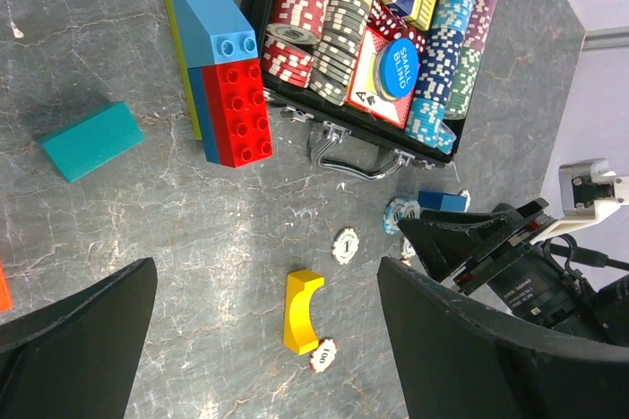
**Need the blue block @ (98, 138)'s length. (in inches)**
2.0in

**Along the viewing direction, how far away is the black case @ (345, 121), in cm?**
32.6cm

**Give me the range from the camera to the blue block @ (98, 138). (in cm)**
21.7cm

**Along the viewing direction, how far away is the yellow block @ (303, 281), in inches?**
14.0in

